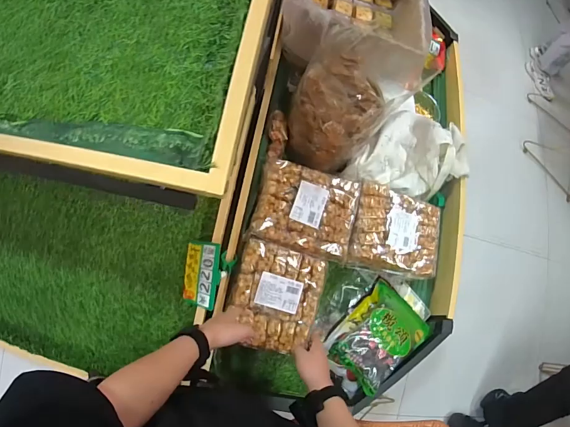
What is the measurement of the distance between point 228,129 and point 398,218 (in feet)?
1.813

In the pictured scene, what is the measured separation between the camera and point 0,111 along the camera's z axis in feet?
1.108

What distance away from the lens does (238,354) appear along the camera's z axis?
775mm

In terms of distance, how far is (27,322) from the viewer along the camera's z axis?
65.2 centimetres

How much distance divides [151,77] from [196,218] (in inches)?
15.99

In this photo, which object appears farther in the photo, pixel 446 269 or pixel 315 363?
pixel 446 269

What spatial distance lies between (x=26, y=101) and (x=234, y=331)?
0.413 m

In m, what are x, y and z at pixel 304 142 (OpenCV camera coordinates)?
(0.042, -0.151, 0.812)

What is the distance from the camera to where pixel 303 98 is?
2.396 ft

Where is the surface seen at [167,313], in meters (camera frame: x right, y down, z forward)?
(-0.223, 0.193, 0.697)

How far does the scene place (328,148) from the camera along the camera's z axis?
0.764m

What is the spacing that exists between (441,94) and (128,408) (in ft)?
3.551

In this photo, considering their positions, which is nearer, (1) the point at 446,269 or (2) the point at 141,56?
(2) the point at 141,56

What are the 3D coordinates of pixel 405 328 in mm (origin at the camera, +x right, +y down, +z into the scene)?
(259, 239, 761)

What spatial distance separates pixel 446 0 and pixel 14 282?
2.728m

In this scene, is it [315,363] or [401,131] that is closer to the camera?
[315,363]

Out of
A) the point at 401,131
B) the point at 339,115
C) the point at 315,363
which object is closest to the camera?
the point at 315,363

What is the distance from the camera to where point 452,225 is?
86.4 cm

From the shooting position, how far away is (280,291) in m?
0.693

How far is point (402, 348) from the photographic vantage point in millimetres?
747

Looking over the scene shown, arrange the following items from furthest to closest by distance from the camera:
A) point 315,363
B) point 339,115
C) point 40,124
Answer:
1. point 339,115
2. point 315,363
3. point 40,124

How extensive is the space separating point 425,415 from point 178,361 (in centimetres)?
137.5

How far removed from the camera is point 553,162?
1.834m
